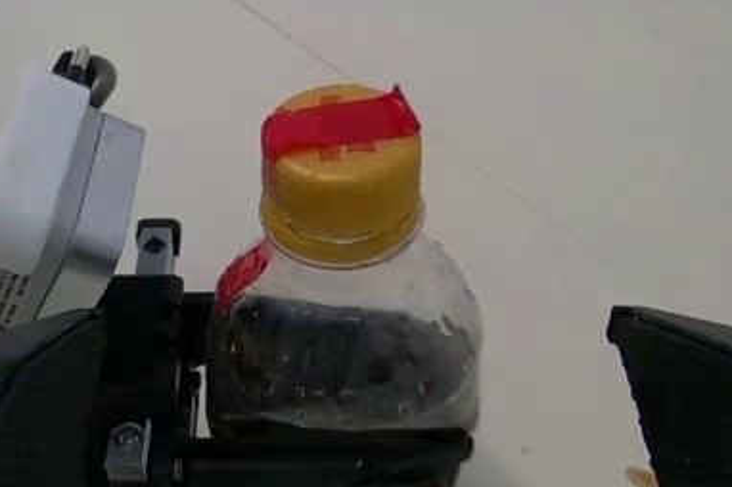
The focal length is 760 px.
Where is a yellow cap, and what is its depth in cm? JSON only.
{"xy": [340, 165], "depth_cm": 12.9}
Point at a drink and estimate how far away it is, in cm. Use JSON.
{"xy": [340, 355], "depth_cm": 16.2}
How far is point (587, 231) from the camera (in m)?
0.349
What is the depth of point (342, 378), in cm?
16.5
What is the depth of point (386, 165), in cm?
12.9
